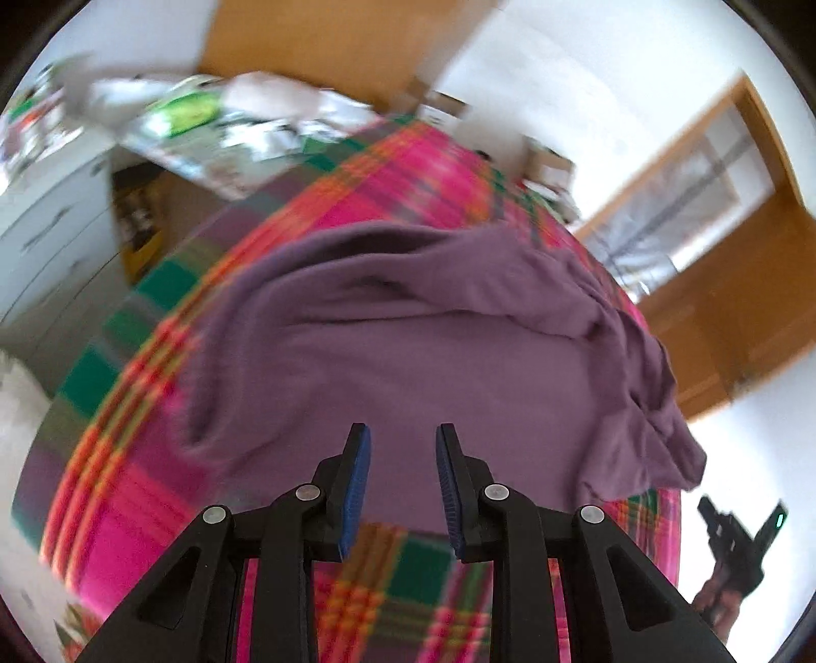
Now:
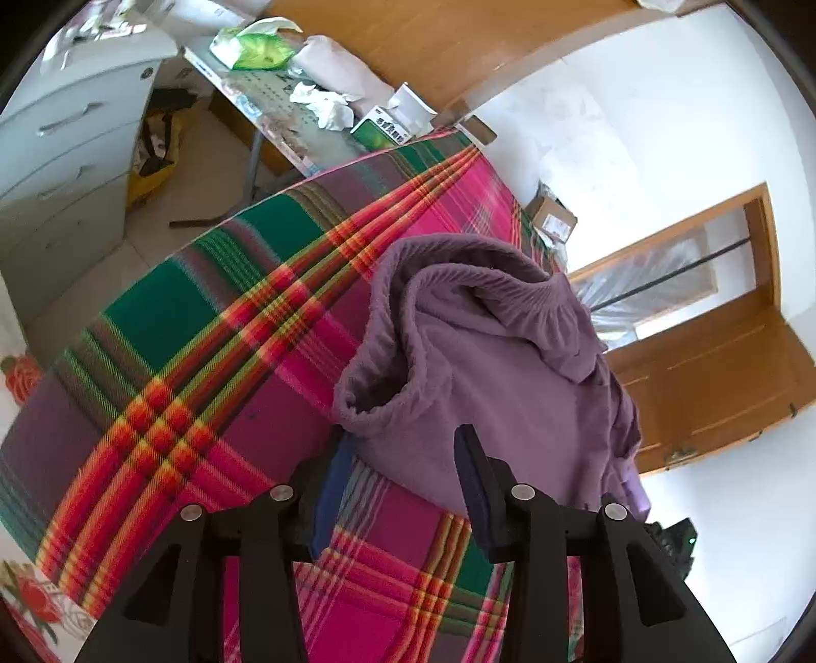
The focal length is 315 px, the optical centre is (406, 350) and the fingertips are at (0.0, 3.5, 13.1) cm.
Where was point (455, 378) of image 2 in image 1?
[345, 378]
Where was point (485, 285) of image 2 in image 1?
[378, 271]
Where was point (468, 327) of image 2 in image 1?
[372, 317]
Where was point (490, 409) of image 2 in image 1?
[413, 399]
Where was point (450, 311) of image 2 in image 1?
[336, 310]
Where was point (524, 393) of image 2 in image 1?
[481, 369]
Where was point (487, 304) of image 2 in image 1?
[399, 287]
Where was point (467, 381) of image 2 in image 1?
[366, 377]
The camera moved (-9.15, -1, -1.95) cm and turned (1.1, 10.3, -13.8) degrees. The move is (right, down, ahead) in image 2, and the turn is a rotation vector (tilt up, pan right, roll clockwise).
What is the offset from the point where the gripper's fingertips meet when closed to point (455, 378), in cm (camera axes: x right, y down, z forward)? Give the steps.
Match in image 1: (345, 378)
Lens distortion: small
Corrected for the turn = (345, 378) rotated by (-1.1, -10.3, 13.8) degrees = (278, 362)
Shift in x = 278 - 455 = -177 px
Pixels from centre = 278 - 406 = -128 px
Depth = (focal length * move right - pixels from centre * move ahead) / shift = (315 * (-9.15) - (-128) * (-1.95)) / (-177) = (-2882.25 - 249.6) / (-177) = -3131.85 / (-177) = 17.7 cm
Right of the camera = (x - centre x) * depth / focal length = (455 - 406) * 17.7 / 315 = 2.8 cm
Down from the camera = (y - centre y) * depth / focal length = (378 - 350) * 17.7 / 315 = 1.6 cm
Offset = (right, down, depth) - fingertips = (2.8, 1.6, 17.7) - (0.0, 3.5, 13.1) = (2.8, -1.9, 4.6) cm
Between the fingers? no
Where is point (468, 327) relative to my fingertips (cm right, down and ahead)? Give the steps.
Match in image 1: (372, 317)
Lens distortion: small
Corrected for the turn = (372, 317) rotated by (-1.1, -10.3, 13.8) degrees = (322, 308)
Shift in x = 322 - 468 = -146 px
Pixels from centre = 322 - 406 = -84 px
Depth = (focal length * move right - pixels from centre * move ahead) / shift = (315 * (-9.15) - (-84) * (-1.95)) / (-146) = (-2882.25 - 163.8) / (-146) = -3046.05 / (-146) = 20.9 cm
Right of the camera = (x - centre x) * depth / focal length = (468 - 406) * 20.9 / 315 = 4.1 cm
Down from the camera = (y - centre y) * depth / focal length = (327 - 350) * 20.9 / 315 = -1.5 cm
Offset = (right, down, depth) - fingertips = (4.1, -1.5, 20.9) - (0.0, 3.5, 13.1) = (4.1, -5.0, 7.8) cm
Between the fingers? no
